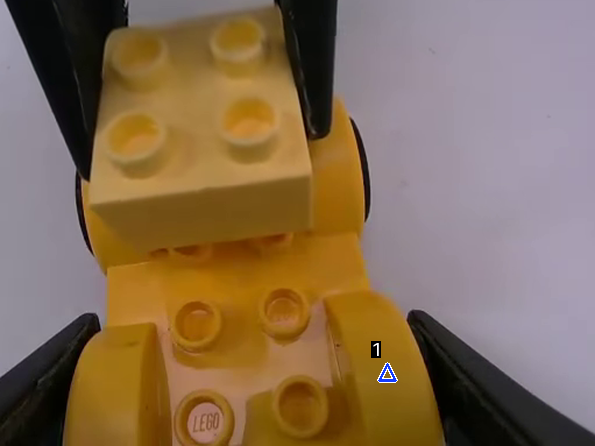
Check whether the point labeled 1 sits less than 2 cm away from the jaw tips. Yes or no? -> No
